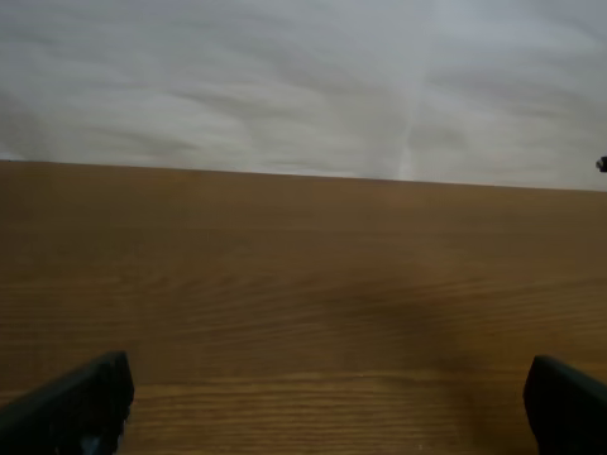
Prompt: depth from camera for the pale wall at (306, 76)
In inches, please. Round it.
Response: roughly 23 inches

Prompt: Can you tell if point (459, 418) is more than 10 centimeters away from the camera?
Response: yes

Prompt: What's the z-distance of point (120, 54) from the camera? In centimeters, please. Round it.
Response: roughly 53 centimeters

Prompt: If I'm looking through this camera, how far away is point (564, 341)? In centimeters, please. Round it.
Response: roughly 37 centimeters

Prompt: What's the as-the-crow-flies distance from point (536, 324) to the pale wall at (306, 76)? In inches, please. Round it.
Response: roughly 17 inches

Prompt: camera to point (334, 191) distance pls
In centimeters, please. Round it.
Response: roughly 61 centimeters

